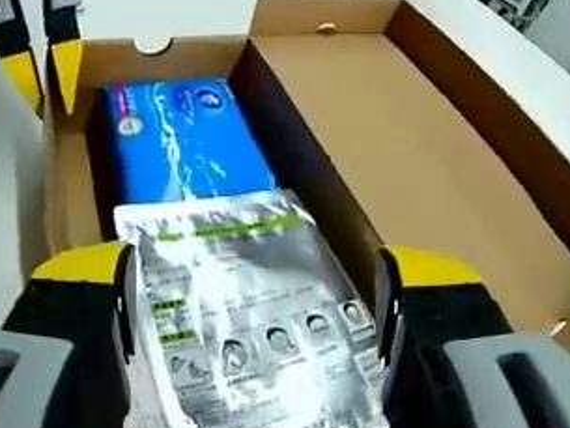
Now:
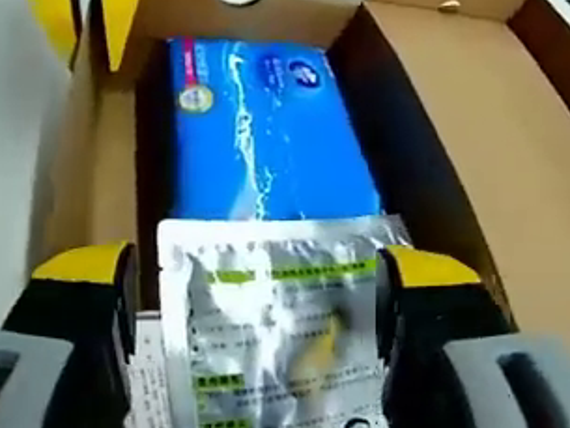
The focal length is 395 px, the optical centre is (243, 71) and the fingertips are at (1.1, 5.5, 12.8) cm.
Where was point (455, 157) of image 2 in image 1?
[325, 142]
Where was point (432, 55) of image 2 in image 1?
[312, 71]
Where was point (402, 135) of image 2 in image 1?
[288, 134]
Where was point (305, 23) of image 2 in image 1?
[207, 60]
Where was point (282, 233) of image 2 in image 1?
[201, 207]
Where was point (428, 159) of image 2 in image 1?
[308, 150]
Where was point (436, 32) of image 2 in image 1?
[317, 52]
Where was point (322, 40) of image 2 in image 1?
[222, 71]
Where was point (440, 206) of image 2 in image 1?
[320, 181]
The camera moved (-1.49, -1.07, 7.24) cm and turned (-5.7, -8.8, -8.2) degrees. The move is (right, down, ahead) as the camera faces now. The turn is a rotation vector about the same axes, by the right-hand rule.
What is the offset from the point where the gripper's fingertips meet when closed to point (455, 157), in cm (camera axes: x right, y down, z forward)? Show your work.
In image 1: (325, 142)
Lens distortion: too large to triangulate
Estimated depth ≈ 15.2 cm
Right of the camera ≈ 9.2 cm
Down from the camera ≈ 3.8 cm
Offset = (right, down, depth) - fingertips = (9.2, 3.8, 15.2) - (1.1, 5.5, 12.8) = (8.1, -1.7, 2.4) cm
Between the fingers? no
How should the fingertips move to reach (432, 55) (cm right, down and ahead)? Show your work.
In image 1: (312, 71)
Lens distortion: too large to triangulate
Estimated depth ≈ 20.5 cm
Right of the camera ≈ 10.7 cm
Down from the camera ≈ -0.9 cm
Offset = (right, down, depth) - fingertips = (10.7, -0.9, 20.5) - (1.1, 5.5, 12.8) = (9.6, -6.4, 7.7) cm
Between the fingers? no
